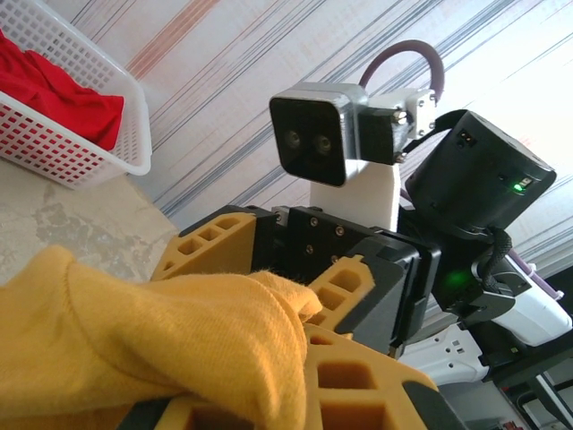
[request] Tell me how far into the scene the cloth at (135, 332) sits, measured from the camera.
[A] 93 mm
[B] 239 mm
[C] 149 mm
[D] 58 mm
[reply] D
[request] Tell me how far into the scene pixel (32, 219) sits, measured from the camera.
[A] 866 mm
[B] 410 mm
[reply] B
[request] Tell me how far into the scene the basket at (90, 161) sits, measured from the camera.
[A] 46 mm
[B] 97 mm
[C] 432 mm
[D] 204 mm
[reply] C
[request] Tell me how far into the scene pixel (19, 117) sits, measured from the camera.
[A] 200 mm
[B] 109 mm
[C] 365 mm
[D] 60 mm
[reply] C
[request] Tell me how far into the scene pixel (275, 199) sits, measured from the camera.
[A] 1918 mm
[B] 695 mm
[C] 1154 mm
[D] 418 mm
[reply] B
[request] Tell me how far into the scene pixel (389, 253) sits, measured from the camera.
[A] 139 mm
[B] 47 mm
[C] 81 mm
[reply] A
